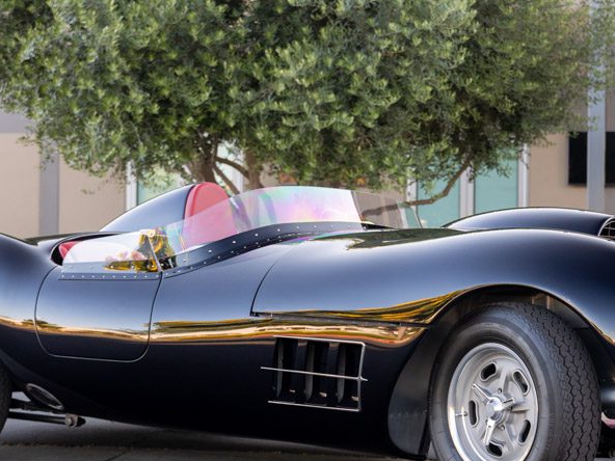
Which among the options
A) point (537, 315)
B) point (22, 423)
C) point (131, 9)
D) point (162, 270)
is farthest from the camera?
point (131, 9)

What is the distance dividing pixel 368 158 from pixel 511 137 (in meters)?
2.13

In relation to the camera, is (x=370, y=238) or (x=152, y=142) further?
(x=152, y=142)

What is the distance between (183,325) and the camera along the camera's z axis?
550 centimetres

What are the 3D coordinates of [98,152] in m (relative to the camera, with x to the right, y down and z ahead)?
(-1.84, -0.69, 13.13)

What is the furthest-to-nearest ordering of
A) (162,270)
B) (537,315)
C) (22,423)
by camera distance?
1. (22,423)
2. (162,270)
3. (537,315)

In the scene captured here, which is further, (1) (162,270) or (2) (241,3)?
(2) (241,3)

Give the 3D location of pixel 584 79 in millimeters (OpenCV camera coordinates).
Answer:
(2815, -1538, 14933)

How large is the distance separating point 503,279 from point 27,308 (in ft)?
6.83

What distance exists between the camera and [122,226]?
611 cm

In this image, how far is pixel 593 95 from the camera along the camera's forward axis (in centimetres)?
1619

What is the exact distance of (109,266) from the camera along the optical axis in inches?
231

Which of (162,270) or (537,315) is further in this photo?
(162,270)

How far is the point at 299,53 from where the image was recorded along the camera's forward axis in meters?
12.3

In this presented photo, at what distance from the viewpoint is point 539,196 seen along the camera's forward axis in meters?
18.8

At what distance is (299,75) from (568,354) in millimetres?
7895

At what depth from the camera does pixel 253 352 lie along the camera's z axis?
5.29 metres

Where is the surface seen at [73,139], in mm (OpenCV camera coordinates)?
(-2169, -840, 13828)

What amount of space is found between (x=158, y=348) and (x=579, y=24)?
10.2 meters

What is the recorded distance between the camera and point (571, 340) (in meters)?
4.67

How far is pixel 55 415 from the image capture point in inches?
238

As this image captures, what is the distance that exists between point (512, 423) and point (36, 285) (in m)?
2.13

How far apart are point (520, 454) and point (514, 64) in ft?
30.6
